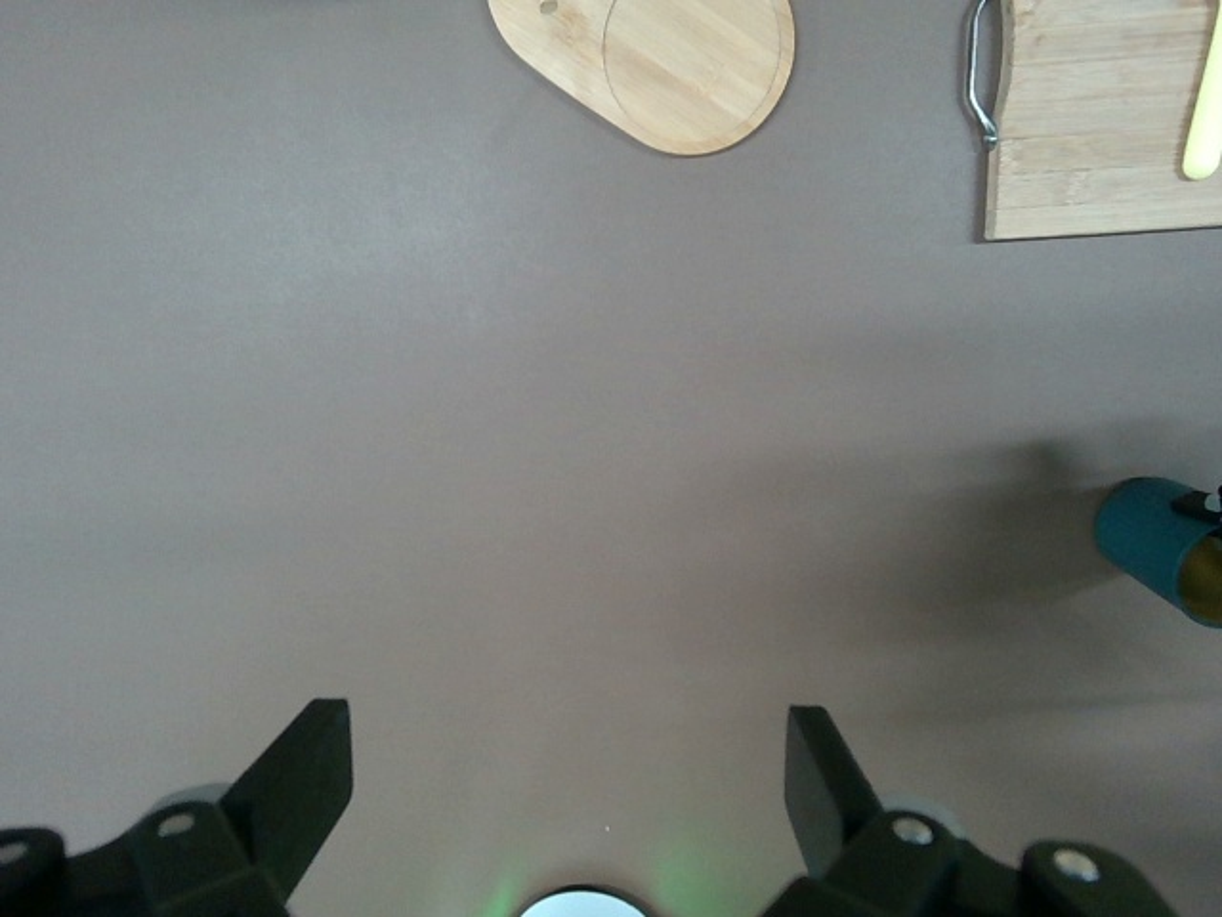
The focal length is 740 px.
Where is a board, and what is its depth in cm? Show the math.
Pixel: (684, 75)
Endpoints: (545, 77), (787, 77)
Size in the image = 787 - 545 = 242 px
Actual size ≈ 16.5 cm
Distance from the camera = focal length · actual size / size in the image = 740 · 16.5 / 242 = 50.5 cm
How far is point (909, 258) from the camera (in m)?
0.53
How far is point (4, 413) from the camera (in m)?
0.58
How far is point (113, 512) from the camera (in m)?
0.60
